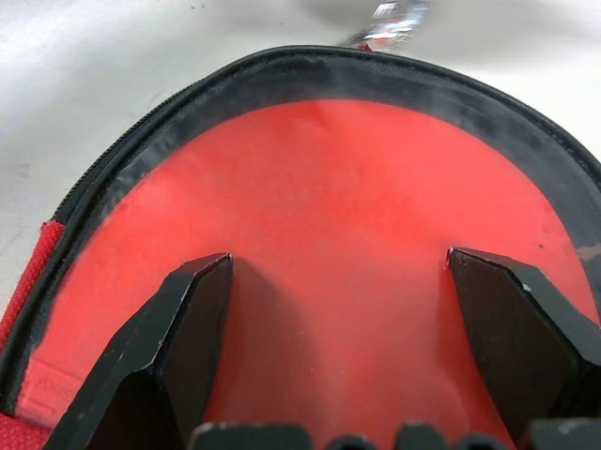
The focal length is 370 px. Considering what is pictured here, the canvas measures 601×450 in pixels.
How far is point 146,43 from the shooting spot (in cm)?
15.8

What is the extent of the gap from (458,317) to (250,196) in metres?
0.07

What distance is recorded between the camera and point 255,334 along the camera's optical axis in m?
0.10

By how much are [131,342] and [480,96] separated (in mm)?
143

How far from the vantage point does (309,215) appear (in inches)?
4.53

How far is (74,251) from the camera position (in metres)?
0.10

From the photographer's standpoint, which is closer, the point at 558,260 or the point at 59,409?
the point at 59,409

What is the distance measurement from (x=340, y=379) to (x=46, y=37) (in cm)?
17.9

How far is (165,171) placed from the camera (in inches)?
4.45

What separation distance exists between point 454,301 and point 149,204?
0.09m

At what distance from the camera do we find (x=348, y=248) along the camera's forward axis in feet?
0.36

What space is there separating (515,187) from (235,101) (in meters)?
0.10

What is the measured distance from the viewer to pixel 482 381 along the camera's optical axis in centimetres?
8.2

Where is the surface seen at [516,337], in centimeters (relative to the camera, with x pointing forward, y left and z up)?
(7.2, -4.3, -2.2)

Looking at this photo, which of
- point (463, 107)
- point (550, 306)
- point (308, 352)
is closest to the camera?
point (550, 306)

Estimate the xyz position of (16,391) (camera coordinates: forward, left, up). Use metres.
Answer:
(0.077, 0.059, -0.035)

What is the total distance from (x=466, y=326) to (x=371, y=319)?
2.4 centimetres

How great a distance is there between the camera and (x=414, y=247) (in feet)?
0.36

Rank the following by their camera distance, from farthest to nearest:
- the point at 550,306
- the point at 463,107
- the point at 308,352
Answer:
the point at 463,107 > the point at 308,352 > the point at 550,306

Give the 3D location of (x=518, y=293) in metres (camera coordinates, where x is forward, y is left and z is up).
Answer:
(0.071, -0.043, -0.013)

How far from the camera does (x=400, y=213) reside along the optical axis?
0.378ft

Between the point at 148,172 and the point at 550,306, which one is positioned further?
the point at 148,172

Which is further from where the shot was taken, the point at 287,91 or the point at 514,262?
the point at 287,91
